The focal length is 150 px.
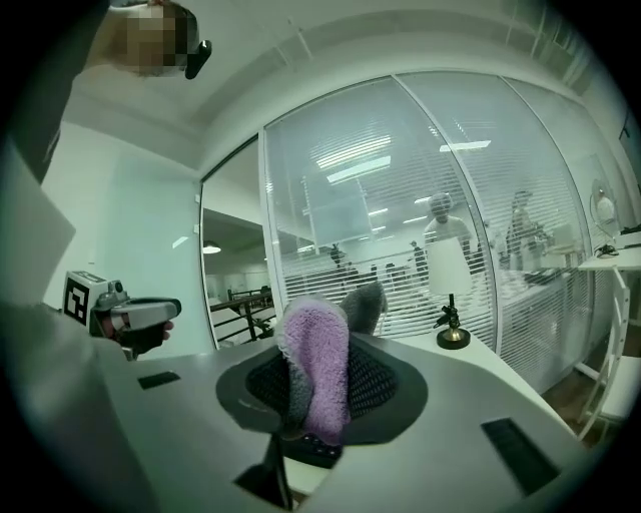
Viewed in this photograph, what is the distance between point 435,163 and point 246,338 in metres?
2.566

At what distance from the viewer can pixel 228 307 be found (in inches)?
63.23

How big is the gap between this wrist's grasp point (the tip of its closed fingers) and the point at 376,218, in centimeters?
65.5

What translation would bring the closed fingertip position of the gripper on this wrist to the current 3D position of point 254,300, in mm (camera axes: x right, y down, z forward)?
(-989, 557, 1960)

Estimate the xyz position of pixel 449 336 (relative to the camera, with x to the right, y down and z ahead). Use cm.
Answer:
(45.0, 27.7, 41.1)

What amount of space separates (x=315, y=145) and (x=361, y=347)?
1.023 meters

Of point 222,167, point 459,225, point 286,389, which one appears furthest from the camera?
point 222,167

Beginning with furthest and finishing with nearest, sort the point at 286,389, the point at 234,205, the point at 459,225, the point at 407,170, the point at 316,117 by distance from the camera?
the point at 234,205 → the point at 316,117 → the point at 407,170 → the point at 459,225 → the point at 286,389

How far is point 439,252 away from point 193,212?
1.861 m

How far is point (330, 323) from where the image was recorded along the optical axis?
0.082m

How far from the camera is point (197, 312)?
1079mm

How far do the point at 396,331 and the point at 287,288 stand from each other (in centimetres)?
59.4

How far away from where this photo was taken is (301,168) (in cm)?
82.0

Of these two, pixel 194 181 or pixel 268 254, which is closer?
pixel 268 254

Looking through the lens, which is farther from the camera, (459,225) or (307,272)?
(307,272)

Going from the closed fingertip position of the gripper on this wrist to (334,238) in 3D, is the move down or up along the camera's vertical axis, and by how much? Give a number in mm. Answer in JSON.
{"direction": "up", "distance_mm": 149}

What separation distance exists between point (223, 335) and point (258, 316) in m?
0.729

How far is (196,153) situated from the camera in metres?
1.364

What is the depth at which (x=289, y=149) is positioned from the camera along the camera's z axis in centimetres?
86.2

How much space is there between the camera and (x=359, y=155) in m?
0.692

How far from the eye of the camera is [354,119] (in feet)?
2.305

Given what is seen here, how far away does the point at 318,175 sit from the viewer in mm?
778

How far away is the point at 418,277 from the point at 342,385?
647 millimetres

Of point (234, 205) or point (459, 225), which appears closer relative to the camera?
point (459, 225)

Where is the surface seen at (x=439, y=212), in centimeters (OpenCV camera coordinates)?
(50.5, -19.8, 54.9)

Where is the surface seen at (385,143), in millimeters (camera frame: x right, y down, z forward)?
(320, -591, 638)

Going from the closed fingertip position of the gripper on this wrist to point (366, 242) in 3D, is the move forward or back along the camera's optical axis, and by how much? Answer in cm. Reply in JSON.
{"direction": "forward", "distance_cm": 57.4}
